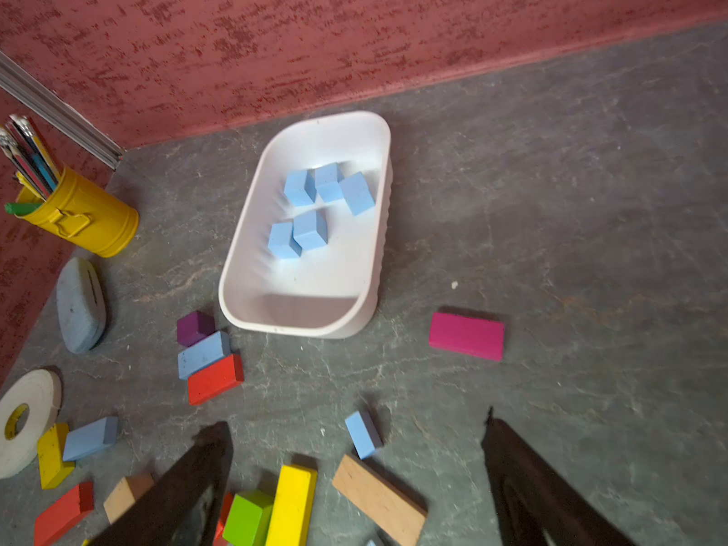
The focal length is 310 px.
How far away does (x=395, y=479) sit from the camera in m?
0.258

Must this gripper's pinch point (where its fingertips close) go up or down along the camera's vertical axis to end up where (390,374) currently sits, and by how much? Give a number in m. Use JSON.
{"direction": "down", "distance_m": 0.040}

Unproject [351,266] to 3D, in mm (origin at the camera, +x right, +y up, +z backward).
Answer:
(-15, 7, -346)

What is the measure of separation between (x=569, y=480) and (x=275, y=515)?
0.231m

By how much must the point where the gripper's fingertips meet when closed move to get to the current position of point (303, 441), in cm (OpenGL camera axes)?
(-5.5, -10.0, -19.5)

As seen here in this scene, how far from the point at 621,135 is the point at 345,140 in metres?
0.291

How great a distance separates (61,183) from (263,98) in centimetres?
31.0

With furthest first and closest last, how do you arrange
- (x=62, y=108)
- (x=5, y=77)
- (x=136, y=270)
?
(x=62, y=108)
(x=5, y=77)
(x=136, y=270)

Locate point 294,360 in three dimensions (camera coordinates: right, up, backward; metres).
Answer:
(-0.075, -0.086, -0.326)

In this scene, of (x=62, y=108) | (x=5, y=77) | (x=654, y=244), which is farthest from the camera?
(x=62, y=108)

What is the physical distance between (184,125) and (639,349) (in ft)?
2.389

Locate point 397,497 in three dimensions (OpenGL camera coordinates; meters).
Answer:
(0.026, -0.162, -0.240)

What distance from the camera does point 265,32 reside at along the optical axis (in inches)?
16.01

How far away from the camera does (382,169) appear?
11.97 inches

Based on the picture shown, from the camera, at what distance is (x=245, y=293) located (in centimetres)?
33.1

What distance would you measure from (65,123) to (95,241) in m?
0.300

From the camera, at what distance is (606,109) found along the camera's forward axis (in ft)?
1.090

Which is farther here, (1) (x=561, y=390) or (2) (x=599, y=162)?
(2) (x=599, y=162)

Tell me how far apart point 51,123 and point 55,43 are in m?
0.173

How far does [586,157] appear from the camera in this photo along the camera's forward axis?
318 mm

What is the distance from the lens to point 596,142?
321 mm

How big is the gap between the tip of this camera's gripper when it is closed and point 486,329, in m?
0.204

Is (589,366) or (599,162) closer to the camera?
(589,366)

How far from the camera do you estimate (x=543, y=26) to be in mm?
372

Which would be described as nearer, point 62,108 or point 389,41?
point 389,41

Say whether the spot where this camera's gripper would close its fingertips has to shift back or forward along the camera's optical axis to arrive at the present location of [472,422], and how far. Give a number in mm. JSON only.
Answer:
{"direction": "forward", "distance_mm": 162}

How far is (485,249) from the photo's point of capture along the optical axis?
313mm
